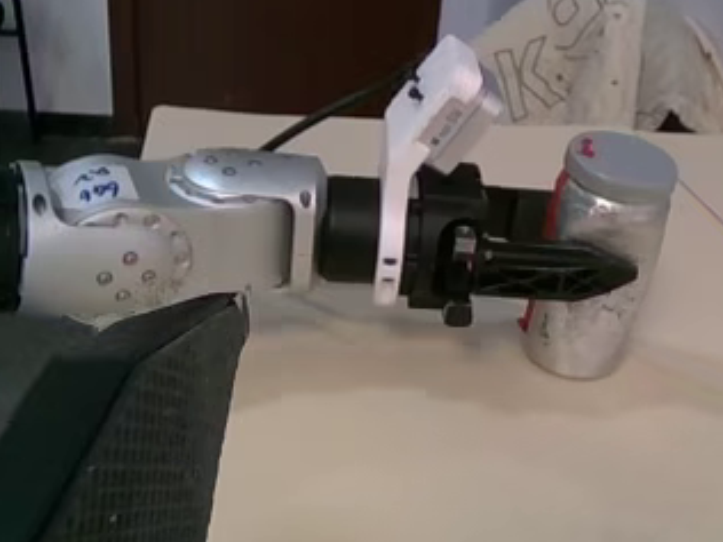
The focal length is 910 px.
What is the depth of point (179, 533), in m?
0.081
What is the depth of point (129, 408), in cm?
7.2
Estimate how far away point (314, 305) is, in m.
0.462
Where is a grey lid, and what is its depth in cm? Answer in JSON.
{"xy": [625, 170], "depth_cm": 39.6}
